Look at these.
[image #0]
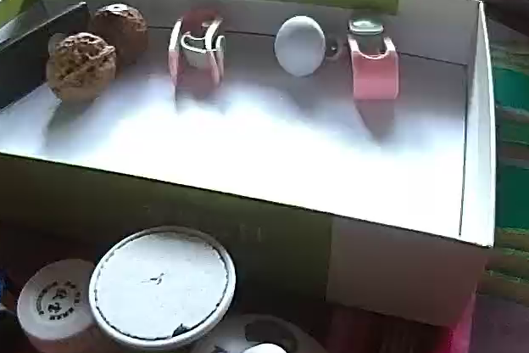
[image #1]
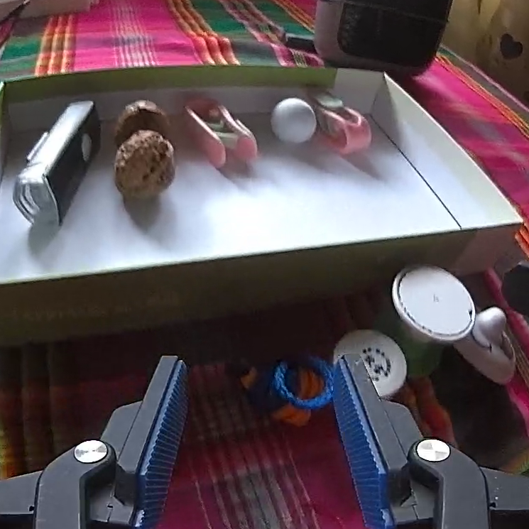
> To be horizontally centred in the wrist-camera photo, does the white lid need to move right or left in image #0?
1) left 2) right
2)
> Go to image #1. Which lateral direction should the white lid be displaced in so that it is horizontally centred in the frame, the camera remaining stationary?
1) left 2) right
1)
